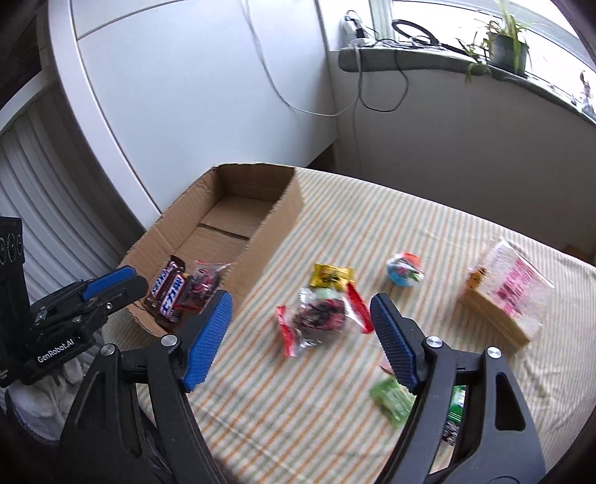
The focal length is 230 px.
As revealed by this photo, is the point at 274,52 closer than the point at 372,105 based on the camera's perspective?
Yes

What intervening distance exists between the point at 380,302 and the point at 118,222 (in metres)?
0.50

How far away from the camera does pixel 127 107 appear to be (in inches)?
8.86

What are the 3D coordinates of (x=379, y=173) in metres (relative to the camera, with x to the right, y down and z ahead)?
(0.273, -0.209, 0.729)

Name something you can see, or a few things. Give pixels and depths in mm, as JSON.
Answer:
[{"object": "striped worktop", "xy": [373, 239], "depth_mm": 269}]

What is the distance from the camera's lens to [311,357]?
0.620 ft

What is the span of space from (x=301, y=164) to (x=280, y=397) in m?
0.58

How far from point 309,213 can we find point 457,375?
11.14 inches

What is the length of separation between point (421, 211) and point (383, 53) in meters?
0.49

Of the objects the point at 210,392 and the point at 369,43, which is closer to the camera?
the point at 210,392

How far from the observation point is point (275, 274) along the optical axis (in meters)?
0.26

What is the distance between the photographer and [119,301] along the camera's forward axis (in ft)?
0.41

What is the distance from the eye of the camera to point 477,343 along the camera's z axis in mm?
154

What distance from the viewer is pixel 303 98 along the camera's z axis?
1.742 ft

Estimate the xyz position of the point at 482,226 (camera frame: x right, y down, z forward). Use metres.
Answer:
(0.251, -0.012, 0.241)

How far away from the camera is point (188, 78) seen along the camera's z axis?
28.5 centimetres

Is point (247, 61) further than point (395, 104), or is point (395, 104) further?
point (395, 104)

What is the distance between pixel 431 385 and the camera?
48mm
